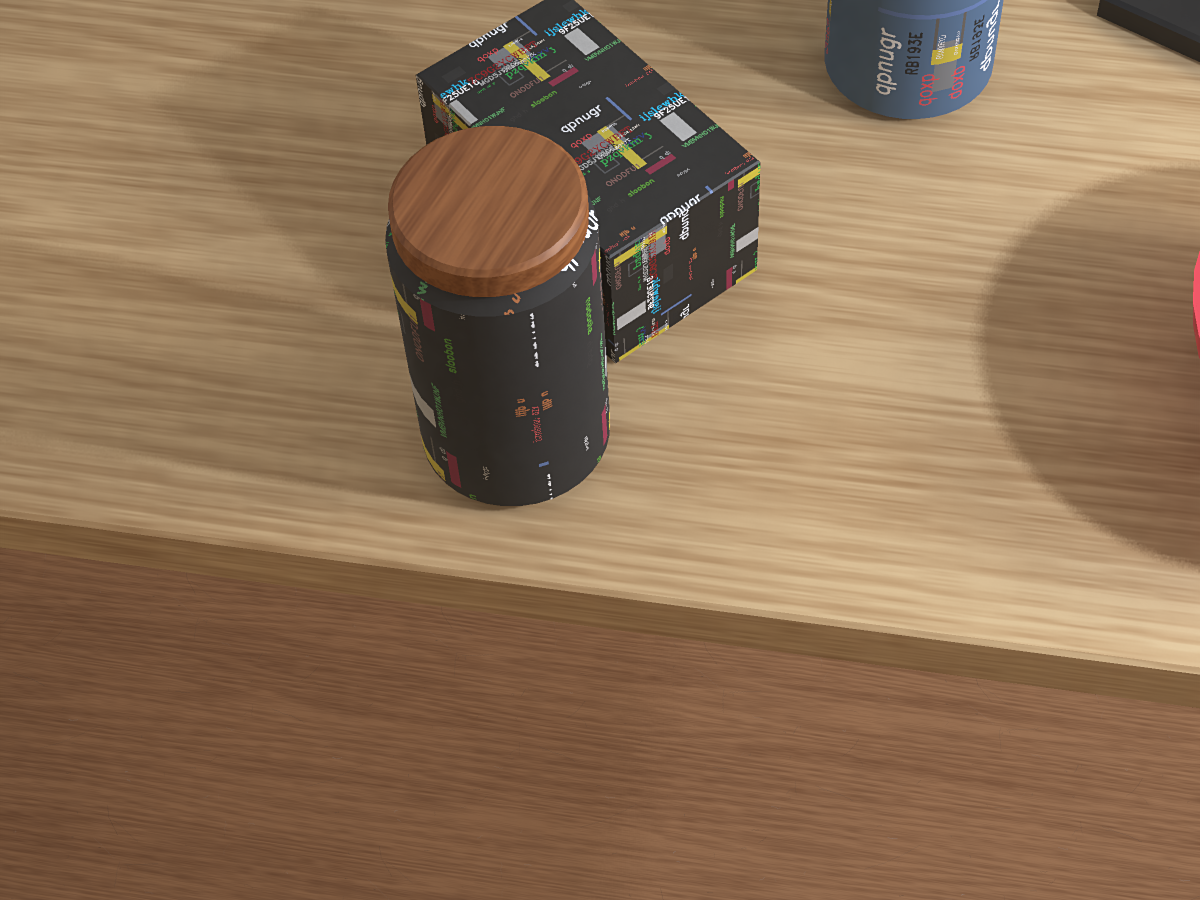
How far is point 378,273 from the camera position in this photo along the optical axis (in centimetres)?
94.4

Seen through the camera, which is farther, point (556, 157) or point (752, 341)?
point (752, 341)

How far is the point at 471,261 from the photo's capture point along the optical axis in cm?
75.2

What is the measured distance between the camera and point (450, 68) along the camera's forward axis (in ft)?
3.00

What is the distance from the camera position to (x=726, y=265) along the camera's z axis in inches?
36.07

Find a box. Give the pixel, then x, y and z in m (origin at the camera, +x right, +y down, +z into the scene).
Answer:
[625, 154], at (0.010, -0.121, 0.883)

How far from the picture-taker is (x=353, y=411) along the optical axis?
0.90m

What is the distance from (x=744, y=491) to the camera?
34.34 inches

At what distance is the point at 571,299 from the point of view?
77.6 centimetres

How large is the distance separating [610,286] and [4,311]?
27.4cm

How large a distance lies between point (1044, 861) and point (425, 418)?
3.189 feet

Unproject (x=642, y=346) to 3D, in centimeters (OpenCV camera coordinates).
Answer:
(1.8, -4.4, 91.6)

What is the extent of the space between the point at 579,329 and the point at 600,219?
8.5 cm

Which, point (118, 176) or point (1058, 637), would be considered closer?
point (1058, 637)

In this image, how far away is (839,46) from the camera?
967 mm

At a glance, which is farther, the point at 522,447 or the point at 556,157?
the point at 522,447

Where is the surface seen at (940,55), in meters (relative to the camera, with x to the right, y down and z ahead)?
(0.149, -0.173, 0.943)

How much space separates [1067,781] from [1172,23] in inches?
33.45
